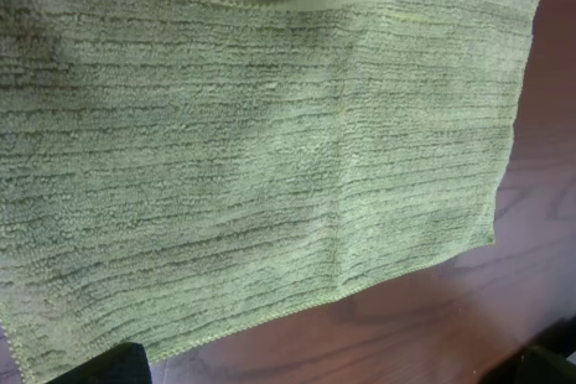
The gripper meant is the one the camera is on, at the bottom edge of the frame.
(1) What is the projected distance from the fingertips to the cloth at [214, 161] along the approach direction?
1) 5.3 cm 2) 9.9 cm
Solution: 2) 9.9 cm
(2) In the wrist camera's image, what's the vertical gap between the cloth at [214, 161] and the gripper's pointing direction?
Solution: Up 1.9 cm
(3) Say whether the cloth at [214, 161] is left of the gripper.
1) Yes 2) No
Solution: 1) Yes
